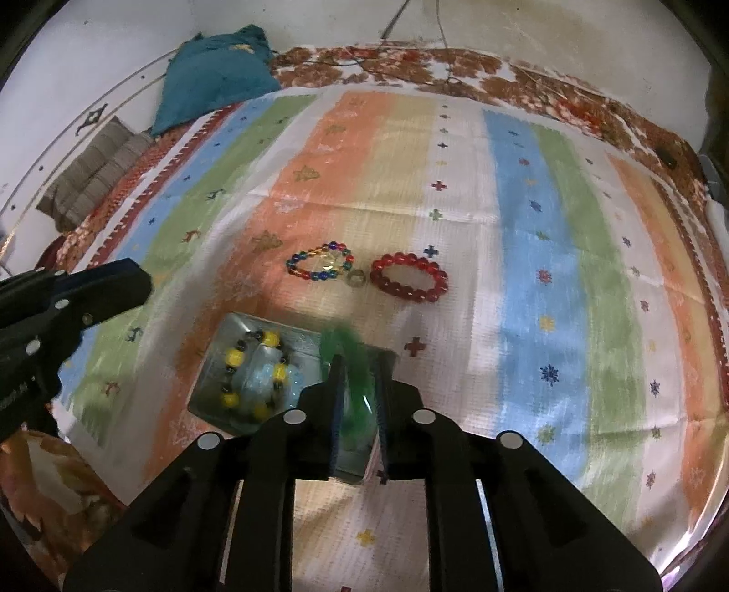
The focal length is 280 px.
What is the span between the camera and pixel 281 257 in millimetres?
306

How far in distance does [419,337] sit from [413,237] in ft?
0.397

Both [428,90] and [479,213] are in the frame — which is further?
[428,90]

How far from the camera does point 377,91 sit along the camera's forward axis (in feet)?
1.731

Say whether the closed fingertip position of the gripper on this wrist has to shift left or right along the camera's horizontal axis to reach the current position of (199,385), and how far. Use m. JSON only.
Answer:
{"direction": "left", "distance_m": 0.125}

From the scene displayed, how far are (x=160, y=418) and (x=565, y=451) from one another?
398 mm

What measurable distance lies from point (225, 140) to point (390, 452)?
0.641 metres

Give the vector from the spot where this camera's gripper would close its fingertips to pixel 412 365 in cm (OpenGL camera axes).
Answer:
(4.1, -2.3, -10.9)

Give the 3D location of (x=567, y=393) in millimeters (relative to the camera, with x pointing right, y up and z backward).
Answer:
(196, -93, -207)

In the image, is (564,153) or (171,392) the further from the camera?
(564,153)

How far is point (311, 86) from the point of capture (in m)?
0.579

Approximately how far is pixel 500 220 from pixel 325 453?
335 mm

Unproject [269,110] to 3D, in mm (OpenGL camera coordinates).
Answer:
(-226, 446, -530)

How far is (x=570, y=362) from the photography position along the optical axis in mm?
223

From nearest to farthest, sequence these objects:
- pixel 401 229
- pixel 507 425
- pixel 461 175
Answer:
pixel 507 425 < pixel 401 229 < pixel 461 175

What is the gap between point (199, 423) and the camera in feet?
0.705

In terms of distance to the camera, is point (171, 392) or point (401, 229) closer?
point (171, 392)

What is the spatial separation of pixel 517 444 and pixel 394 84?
2.465 ft

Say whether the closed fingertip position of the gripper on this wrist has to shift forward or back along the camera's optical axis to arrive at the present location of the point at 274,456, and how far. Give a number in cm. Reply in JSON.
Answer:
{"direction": "back", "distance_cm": 6.9}

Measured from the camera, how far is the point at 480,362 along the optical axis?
0.232 metres

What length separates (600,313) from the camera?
0.243 m

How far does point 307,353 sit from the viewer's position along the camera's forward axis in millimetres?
229

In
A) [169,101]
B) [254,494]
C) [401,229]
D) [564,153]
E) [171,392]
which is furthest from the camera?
[169,101]

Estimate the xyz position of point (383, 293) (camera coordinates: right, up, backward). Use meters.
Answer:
(0.020, 0.004, -0.277)

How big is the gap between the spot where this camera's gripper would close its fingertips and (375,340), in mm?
125

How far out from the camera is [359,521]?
16.9cm

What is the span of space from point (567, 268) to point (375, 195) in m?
0.264
